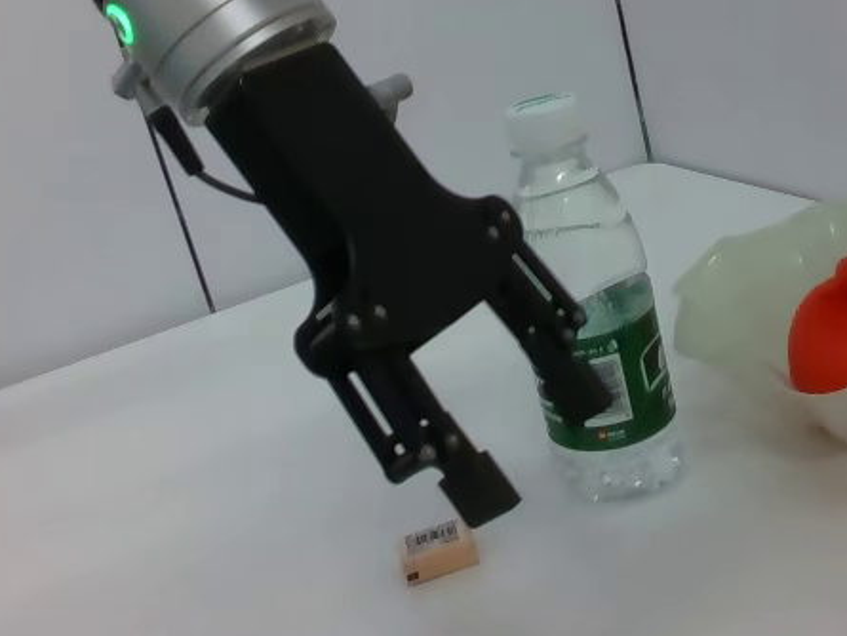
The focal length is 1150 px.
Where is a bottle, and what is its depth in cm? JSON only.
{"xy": [623, 452], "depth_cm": 50.0}
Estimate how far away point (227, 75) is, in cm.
34.3
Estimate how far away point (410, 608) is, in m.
0.473
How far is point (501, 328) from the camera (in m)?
0.740
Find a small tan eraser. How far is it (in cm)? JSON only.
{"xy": [438, 551], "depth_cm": 48.5}
